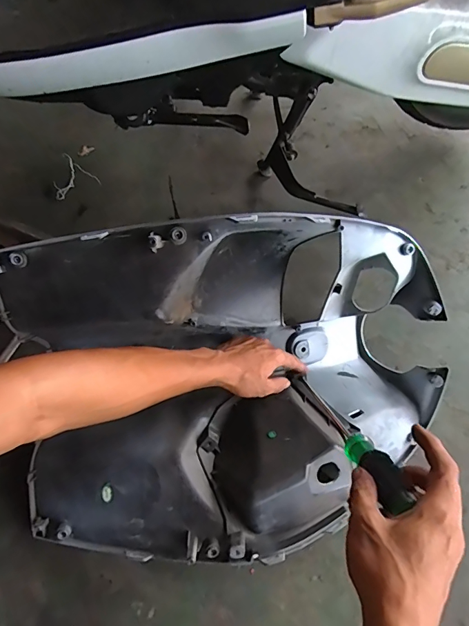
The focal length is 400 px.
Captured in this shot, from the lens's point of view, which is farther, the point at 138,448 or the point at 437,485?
the point at 138,448

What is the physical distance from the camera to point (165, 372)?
41.9 centimetres

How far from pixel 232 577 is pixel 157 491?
161 millimetres

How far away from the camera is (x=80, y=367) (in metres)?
0.341

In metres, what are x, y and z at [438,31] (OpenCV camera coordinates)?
(0.281, -0.387, 0.536)

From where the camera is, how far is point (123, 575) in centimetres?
54.4

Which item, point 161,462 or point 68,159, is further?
point 68,159

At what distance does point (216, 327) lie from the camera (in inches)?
22.51

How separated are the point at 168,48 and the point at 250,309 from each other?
38.1cm

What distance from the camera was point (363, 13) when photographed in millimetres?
455

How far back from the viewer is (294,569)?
55.8cm

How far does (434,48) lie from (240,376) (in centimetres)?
53.5

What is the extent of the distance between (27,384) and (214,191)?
64.5cm

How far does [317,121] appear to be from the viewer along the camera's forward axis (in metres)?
0.945

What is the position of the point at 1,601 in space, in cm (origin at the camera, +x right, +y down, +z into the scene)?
(-30.0, 37.0, 51.9)

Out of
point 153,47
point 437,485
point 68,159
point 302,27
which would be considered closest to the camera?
point 437,485

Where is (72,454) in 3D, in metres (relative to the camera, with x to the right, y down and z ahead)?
(-0.222, 0.193, 0.546)

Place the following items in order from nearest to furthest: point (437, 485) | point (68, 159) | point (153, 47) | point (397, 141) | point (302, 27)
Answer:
point (437, 485)
point (302, 27)
point (153, 47)
point (68, 159)
point (397, 141)

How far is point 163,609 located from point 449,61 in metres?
0.859

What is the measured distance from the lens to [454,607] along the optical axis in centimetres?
55.2

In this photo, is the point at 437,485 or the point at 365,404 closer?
the point at 437,485

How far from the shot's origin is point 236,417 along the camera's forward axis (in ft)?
1.883

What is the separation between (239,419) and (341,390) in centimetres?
17.0
